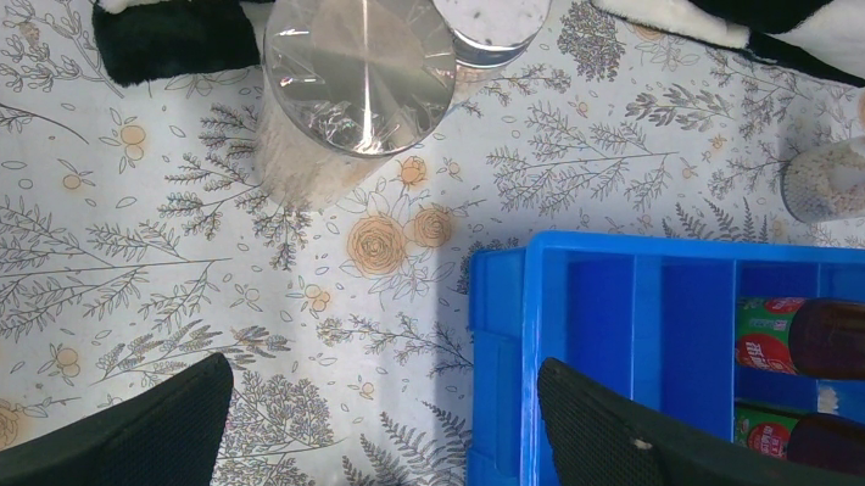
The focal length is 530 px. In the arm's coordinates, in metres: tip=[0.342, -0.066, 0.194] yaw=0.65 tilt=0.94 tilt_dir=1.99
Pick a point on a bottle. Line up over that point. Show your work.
Bottle: pixel (819, 338)
Where the gripper would land: (297, 335)
Gap right in the image ≈ 0.300 m
Gap up in the image ≈ 0.000 m
Image right, in the arm's axes = (cos(yaw), sin(yaw)) = (cos(0.65), sin(0.65)) = (0.796, 0.605)
Image up, in the arm's axes = (-sin(yaw), cos(yaw)) = (-0.605, 0.796)
Move = gap right × image right + gap up × image up = 0.300 × (0.796, 0.605) + 0.000 × (-0.605, 0.796) = (0.239, 0.181) m
Target = tip + move = (0.342, -0.066) + (0.239, 0.181) = (0.581, 0.115) m
Length of the move = √(0.239² + 0.181²) = 0.300 m
Lined up to begin with (within 0.02 m)? 0.300 ≥ 0.02, so no
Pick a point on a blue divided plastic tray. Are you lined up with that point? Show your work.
Blue divided plastic tray: pixel (615, 303)
Where the gripper would land: (297, 335)
Gap right in the image ≈ 0.197 m
Gap up in the image ≈ 0.021 m
Image right, in the arm's axes = (cos(yaw), sin(yaw)) = (cos(0.65), sin(0.65)) = (0.796, 0.605)
Image up, in the arm's axes = (-sin(yaw), cos(yaw)) = (-0.605, 0.796)
Move = gap right × image right + gap up × image up = 0.197 × (0.796, 0.605) + 0.021 × (-0.605, 0.796) = (0.144, 0.136) m
Target = tip + move = (0.342, -0.066) + (0.144, 0.136) = (0.486, 0.070) m
Length of the move = √(0.144² + 0.136²) = 0.198 m
Lined up (within 0.02 m)? 0.198 ≥ 0.02, so no
